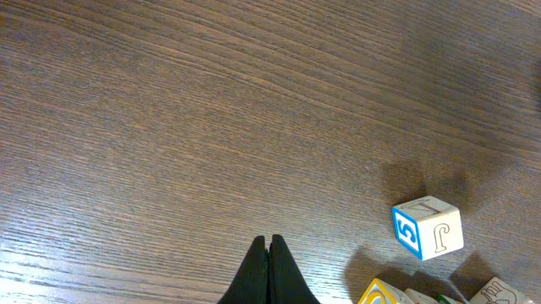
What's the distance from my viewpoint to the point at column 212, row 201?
0.188 meters.
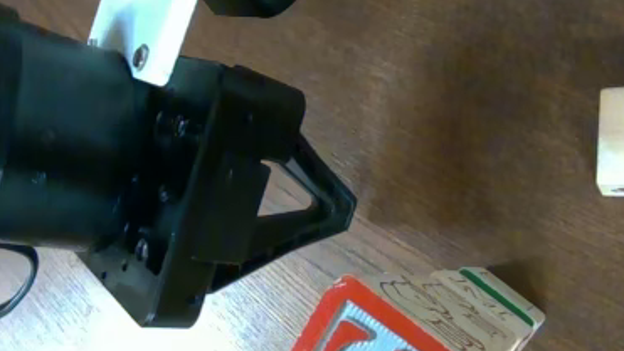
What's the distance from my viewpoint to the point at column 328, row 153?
0.252 meters.
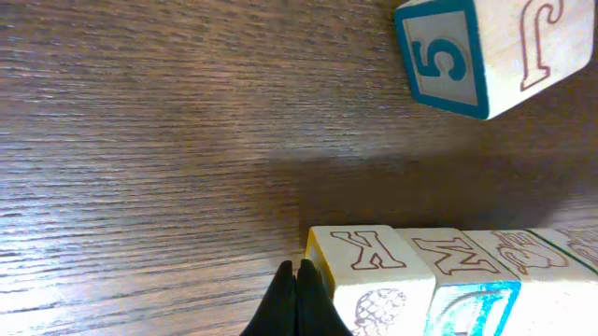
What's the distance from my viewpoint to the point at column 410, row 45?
0.086 meters.
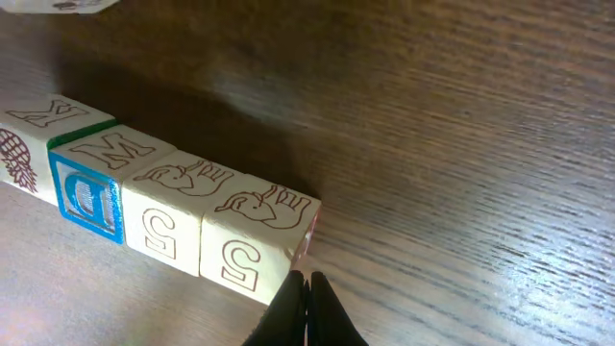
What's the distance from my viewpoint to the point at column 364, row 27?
0.086 meters.
